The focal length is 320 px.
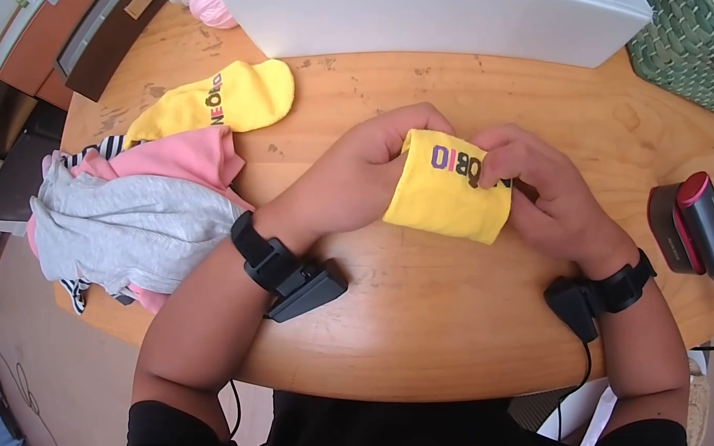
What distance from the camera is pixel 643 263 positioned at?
0.638ft

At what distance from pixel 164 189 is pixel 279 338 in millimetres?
172

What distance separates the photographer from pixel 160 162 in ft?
0.83

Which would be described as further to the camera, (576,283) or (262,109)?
(262,109)

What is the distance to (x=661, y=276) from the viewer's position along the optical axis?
244mm

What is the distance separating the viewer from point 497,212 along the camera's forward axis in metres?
0.22

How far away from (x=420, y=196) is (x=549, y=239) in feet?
0.35

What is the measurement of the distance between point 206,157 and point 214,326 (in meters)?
0.14

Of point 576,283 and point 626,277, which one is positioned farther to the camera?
point 576,283

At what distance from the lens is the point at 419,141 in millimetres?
205

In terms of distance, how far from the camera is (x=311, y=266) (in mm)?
264

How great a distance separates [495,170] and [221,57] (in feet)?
1.05

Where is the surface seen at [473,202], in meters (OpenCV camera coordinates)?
(0.081, -0.014, 0.214)

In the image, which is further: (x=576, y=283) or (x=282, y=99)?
(x=282, y=99)

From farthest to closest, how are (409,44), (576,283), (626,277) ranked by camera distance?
(409,44)
(576,283)
(626,277)

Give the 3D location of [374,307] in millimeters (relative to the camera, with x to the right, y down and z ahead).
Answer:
(14, 77, 285)

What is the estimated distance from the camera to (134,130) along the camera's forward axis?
0.27 metres

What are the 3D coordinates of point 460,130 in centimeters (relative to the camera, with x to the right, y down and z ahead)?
(9.7, -8.7, 28.3)

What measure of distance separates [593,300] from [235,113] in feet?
1.26

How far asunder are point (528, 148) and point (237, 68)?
0.29 metres

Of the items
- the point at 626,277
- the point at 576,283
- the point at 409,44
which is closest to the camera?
the point at 626,277

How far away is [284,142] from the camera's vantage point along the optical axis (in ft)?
0.98

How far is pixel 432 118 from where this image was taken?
0.22 meters
